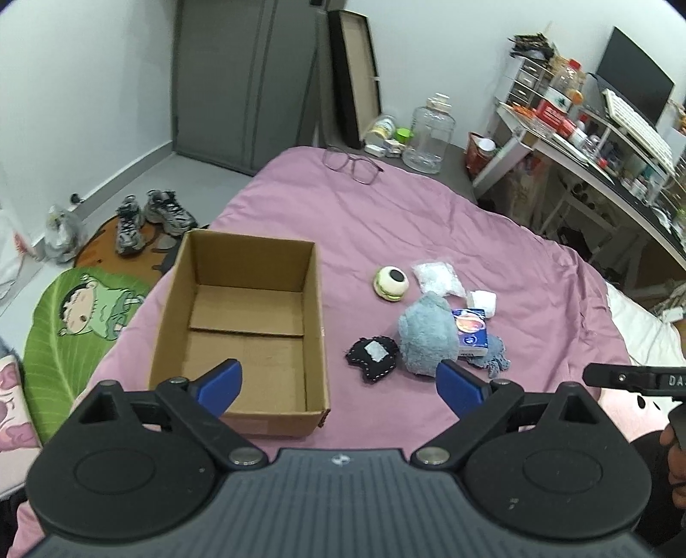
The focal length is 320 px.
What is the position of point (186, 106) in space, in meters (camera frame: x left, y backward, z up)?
(0.764, -1.284, 0.896)

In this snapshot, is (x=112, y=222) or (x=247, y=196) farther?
(x=112, y=222)

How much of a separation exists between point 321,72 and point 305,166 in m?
0.287

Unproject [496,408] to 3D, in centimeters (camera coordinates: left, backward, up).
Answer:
(-4.3, -7.6, -3.4)

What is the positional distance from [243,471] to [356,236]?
50.8cm

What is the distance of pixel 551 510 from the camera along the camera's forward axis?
0.036m

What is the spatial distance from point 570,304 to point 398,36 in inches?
40.22

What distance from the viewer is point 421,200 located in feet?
2.177

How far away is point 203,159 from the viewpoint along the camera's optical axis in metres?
1.461

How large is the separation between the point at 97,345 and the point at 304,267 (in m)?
0.779

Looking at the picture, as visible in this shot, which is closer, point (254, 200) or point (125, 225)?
point (254, 200)

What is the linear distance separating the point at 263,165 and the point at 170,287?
4.208ft

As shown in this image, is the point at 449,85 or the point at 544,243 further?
the point at 449,85

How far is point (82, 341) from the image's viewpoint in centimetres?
72.5

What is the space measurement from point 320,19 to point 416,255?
0.648 metres

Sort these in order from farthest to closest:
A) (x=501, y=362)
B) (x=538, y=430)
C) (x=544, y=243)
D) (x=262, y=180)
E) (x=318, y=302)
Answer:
1. (x=544, y=243)
2. (x=262, y=180)
3. (x=501, y=362)
4. (x=318, y=302)
5. (x=538, y=430)

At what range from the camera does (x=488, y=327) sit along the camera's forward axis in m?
0.459

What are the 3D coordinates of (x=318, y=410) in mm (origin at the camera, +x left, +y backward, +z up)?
(18, -272, -112)

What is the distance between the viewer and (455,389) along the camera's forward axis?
117mm

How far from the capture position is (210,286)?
407mm

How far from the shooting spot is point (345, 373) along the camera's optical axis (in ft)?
1.243

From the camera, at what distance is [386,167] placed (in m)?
0.702

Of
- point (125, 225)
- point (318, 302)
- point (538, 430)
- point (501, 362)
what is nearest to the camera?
point (538, 430)
